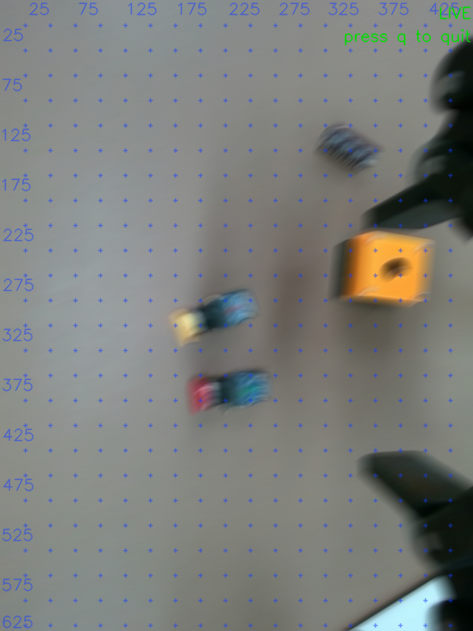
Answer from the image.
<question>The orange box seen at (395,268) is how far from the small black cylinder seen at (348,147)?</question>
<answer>0.156 meters.</answer>
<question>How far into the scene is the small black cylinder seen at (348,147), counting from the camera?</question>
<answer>0.453 meters.</answer>
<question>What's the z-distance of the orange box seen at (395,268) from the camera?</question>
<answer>0.436 meters.</answer>
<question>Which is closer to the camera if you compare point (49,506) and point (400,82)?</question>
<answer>Point (49,506).</answer>
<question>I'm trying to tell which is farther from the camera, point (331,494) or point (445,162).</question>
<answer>Point (331,494).</answer>
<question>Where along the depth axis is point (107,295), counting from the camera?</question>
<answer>0.416 meters.</answer>
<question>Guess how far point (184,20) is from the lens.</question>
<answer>0.427 meters.</answer>
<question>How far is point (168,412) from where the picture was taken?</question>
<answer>0.434 meters.</answer>
